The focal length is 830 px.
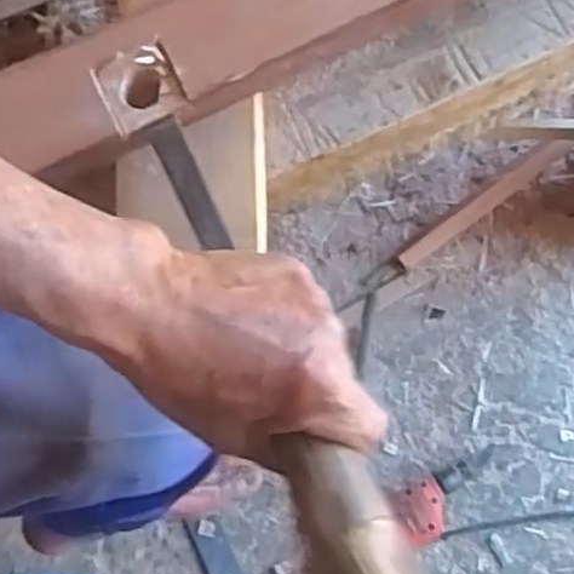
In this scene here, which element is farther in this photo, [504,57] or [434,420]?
[434,420]

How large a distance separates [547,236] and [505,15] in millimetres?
701

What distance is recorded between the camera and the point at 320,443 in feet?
1.17

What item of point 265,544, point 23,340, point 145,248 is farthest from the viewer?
point 265,544

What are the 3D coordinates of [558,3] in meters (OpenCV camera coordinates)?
(0.164, -0.171, 0.498)

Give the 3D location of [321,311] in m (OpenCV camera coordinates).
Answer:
(0.015, 0.011, 0.358)

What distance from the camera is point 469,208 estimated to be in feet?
3.67

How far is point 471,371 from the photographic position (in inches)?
43.91

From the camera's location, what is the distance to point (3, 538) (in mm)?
1128

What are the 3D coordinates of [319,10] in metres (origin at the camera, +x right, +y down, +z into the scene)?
(0.018, -0.147, 0.454)

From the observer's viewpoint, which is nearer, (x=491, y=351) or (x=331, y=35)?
(x=331, y=35)

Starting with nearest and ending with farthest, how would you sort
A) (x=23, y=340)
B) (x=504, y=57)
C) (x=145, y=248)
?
(x=145, y=248) → (x=23, y=340) → (x=504, y=57)

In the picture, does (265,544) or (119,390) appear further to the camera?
(265,544)

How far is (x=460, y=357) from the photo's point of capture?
1122mm

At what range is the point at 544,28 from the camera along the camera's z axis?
0.50m

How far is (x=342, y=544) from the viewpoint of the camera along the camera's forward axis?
13.06 inches

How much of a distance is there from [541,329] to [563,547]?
29.2 centimetres

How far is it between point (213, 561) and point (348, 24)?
0.82 meters

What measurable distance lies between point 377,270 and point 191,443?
72.9cm

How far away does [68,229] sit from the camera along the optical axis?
1.110 ft

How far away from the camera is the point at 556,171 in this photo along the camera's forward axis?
116.5cm

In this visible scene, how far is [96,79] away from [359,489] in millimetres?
260

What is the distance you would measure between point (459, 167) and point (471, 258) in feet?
0.44
